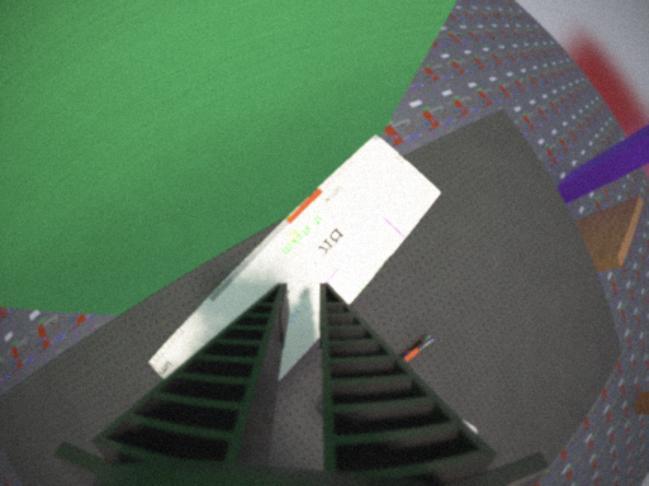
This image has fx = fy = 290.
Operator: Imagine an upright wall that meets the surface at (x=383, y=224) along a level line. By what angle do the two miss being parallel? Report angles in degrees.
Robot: around 90°
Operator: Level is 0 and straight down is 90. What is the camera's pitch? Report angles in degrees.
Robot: around 74°
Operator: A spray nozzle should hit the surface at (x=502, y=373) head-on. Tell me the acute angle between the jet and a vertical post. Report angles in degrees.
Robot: around 0°
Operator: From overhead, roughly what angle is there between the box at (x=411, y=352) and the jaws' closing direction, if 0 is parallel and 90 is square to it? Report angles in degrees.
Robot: around 33°
